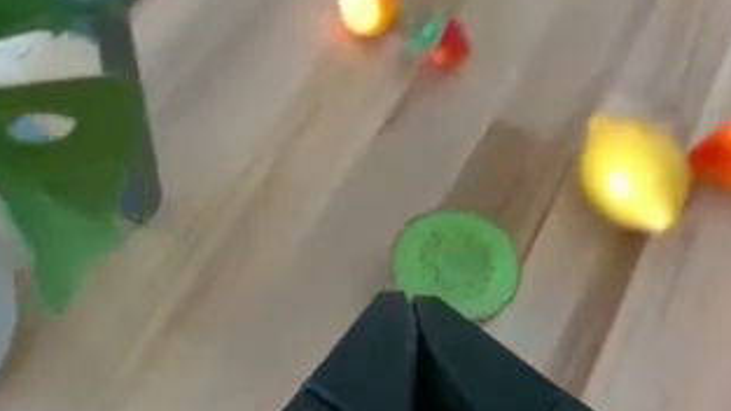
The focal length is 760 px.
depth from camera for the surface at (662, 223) 32.0 centimetres
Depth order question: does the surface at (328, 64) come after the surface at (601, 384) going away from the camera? yes
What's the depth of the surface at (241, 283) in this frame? 31.3 centimetres
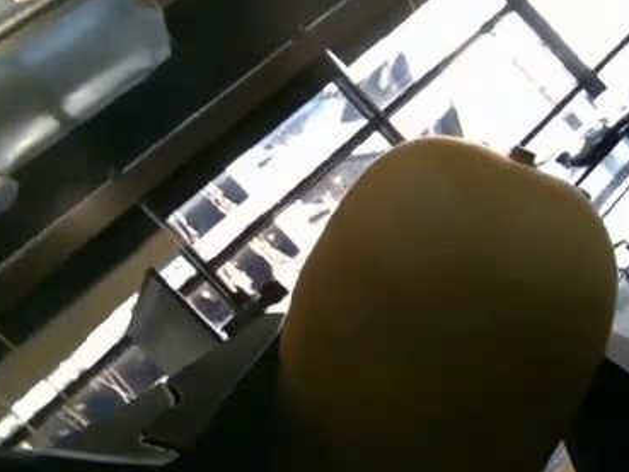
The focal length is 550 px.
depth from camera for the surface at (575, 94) 415.5 centimetres
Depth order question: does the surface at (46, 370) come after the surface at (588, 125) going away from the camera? yes
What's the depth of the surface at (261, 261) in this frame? 386.7 centimetres
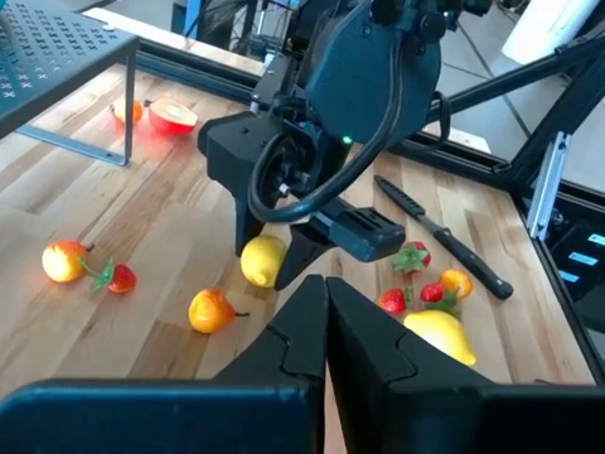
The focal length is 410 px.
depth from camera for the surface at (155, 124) 47.5 centimetres
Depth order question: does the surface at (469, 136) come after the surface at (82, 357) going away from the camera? yes
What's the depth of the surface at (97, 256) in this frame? 33.5 centimetres
